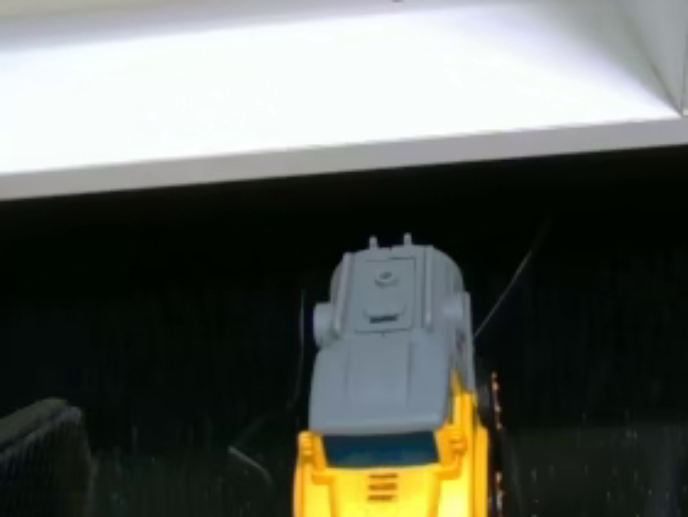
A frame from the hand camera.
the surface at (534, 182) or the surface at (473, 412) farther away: The surface at (534, 182).
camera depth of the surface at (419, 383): 0.226 m.
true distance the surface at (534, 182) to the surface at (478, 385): 0.153 m.
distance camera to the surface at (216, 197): 0.460 m.
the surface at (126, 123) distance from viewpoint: 0.337 m.
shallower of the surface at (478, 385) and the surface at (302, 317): The surface at (478, 385).
